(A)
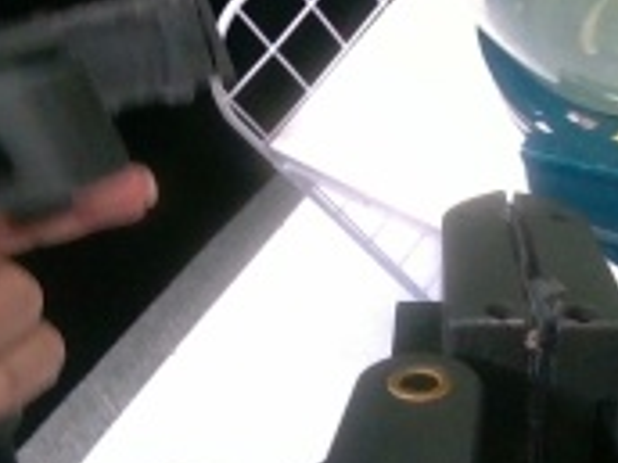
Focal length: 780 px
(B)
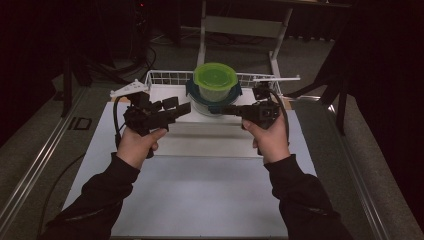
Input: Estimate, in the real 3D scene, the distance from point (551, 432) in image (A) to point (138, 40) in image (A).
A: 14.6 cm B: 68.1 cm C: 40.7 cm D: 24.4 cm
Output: A
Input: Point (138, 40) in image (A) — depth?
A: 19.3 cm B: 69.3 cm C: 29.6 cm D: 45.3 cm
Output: A
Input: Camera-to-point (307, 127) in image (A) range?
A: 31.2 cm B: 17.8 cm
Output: A
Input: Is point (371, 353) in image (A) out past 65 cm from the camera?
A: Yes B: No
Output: B
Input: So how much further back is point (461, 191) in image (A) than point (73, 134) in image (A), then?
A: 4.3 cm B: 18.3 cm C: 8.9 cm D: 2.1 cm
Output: C
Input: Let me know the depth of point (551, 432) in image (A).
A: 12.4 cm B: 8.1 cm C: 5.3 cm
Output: B
